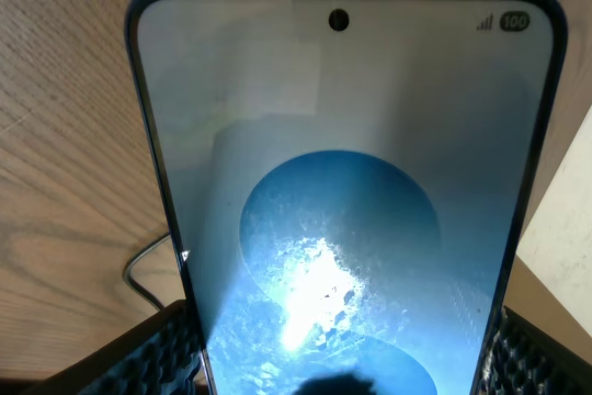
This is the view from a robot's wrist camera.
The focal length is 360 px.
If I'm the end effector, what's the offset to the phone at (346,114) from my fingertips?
Expressed in the hand's own frame, the displacement to the phone at (346,114) is 0.0 inches right, 2.2 inches up and 0.1 inches back.
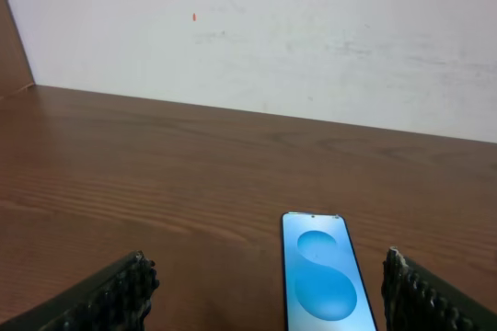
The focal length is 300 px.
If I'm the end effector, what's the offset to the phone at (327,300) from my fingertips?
Expressed in the hand's own frame, the displacement to the phone at (327,300) is 2.0 inches right, 5.8 inches down and 4.4 inches forward.
